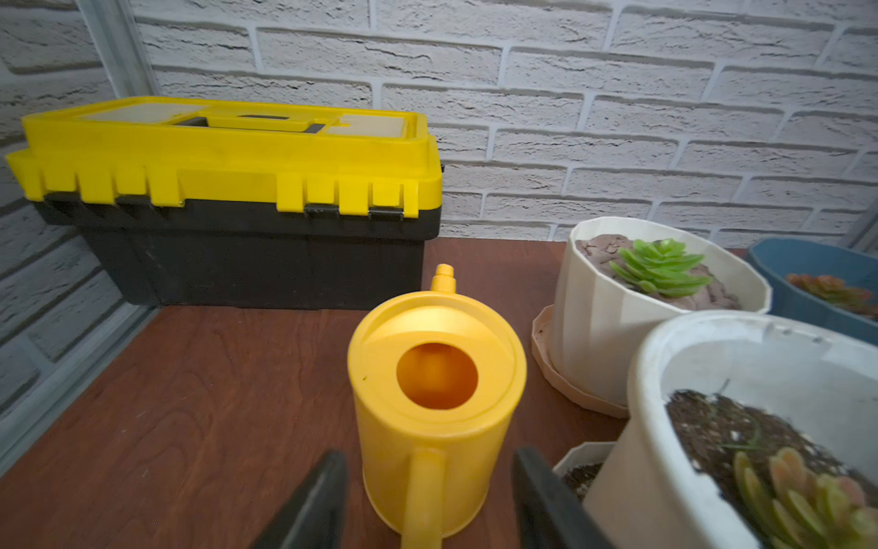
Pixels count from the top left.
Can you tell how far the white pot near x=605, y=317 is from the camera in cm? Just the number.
22.0
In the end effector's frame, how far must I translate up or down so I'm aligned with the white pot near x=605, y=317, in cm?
3.2 down
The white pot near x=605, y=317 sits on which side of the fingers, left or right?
right
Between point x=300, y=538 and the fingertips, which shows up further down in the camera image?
point x=300, y=538
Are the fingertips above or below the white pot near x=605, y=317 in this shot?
below
